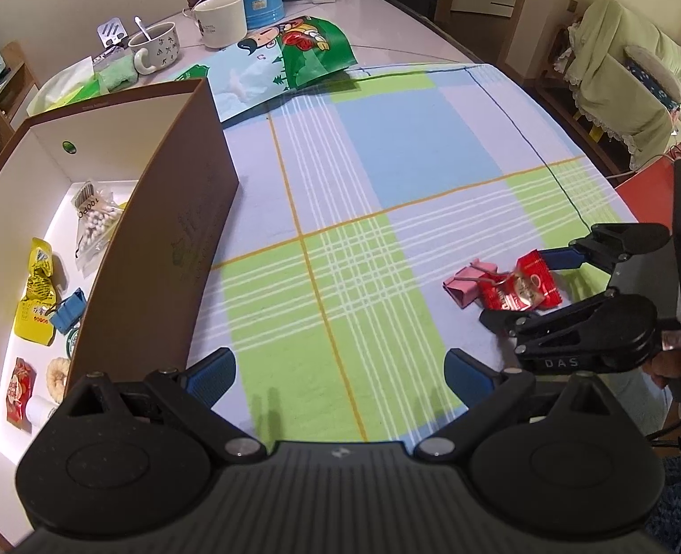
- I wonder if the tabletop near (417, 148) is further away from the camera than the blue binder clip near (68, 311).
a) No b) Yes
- b
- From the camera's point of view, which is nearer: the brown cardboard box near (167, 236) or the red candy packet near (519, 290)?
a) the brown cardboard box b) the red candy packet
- a
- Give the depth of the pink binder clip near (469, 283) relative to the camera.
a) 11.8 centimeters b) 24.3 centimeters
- b
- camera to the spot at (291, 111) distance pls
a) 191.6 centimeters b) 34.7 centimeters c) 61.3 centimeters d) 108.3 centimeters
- b
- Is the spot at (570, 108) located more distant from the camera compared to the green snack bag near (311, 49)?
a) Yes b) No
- a
